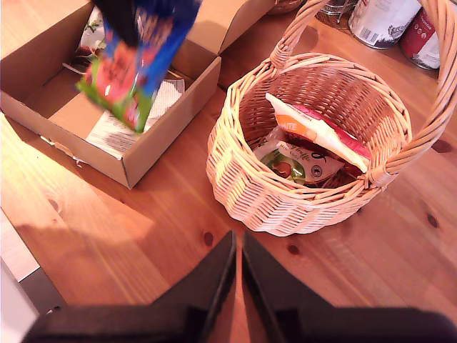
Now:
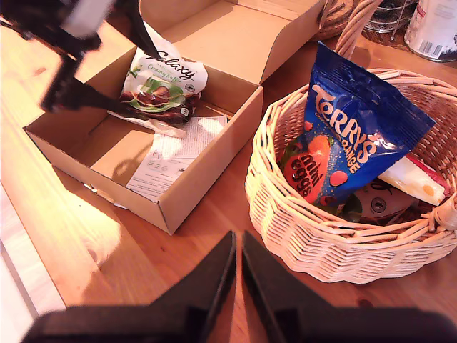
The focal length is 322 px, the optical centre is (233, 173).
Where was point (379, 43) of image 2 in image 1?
[326, 24]
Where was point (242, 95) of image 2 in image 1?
[200, 62]
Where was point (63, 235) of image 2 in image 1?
[22, 185]
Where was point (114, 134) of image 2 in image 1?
[70, 88]
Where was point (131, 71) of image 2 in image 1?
[89, 25]
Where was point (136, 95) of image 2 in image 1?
[93, 50]
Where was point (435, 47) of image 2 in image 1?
[373, 35]
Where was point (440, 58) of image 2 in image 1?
[376, 45]
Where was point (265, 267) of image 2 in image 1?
on the gripper
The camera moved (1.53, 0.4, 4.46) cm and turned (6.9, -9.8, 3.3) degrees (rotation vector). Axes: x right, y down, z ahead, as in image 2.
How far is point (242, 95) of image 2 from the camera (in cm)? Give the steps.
Match in image 1: (200, 62)
Lens distortion: small
Corrected for the turn = (200, 62) rotated by (-6.9, 9.8, -3.3) degrees = (250, 105)
Shift in y = 105 - 95 = 10 px
Pixels from centre = 105 - 173 = -68 px
Depth = (focal length × move down - pixels from centre × move ahead) / shift = (322 × 0.4 - (-68) × 4.46) / 10 = (128.8 - (-303.28)) / 10 = 432.08 / 10 = 43.2 cm
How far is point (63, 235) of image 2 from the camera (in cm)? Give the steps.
Match in image 1: (22, 185)
Lens distortion: small
Corrected for the turn = (22, 185) rotated by (-6.9, 9.8, -3.3) degrees = (93, 231)
Shift in x = 93 - 63 = 30 px
Pixels from centre = 93 - 233 = -140 px
Depth = (focal length × move right - pixels from centre × move ahead) / shift = (322 × 1.53 - (-140) × 4.46) / 30 = (492.66 - (-624.4)) / 30 = 1117.06 / 30 = 37.2 cm
